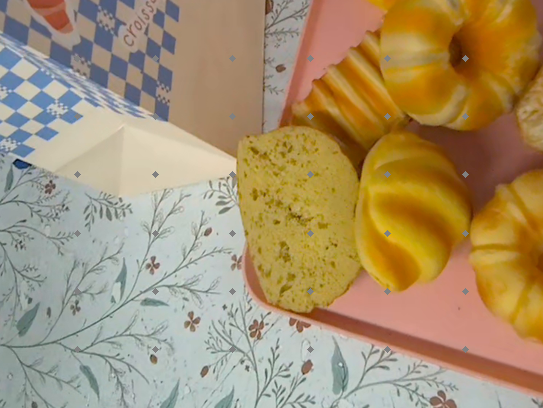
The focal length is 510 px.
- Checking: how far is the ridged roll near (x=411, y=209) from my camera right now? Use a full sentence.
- The camera's distance to the ridged roll near (x=411, y=209) comes out to 26.5 centimetres.
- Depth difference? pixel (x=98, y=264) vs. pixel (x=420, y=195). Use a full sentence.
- From the viewpoint, pixel (x=98, y=264) is farther than pixel (x=420, y=195) by approximately 20.4 centimetres.
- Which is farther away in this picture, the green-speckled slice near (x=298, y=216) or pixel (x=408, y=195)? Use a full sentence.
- As for the green-speckled slice near (x=298, y=216) and pixel (x=408, y=195), the farther away is the green-speckled slice near (x=298, y=216).
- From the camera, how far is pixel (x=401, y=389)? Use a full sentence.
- The estimated depth of pixel (x=401, y=389) from the camera is 31.5 centimetres.
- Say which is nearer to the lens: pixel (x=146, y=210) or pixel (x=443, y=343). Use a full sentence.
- Comparing how far pixel (x=146, y=210) and pixel (x=443, y=343) are from the camera, the nearer is pixel (x=443, y=343).
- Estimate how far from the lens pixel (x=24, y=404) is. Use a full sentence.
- The distance from the camera to pixel (x=24, y=404) is 47.3 centimetres.
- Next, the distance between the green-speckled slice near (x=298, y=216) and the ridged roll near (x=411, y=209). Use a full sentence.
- In the real scene, the green-speckled slice near (x=298, y=216) and the ridged roll near (x=411, y=209) are separated by 8.6 centimetres, point to point.
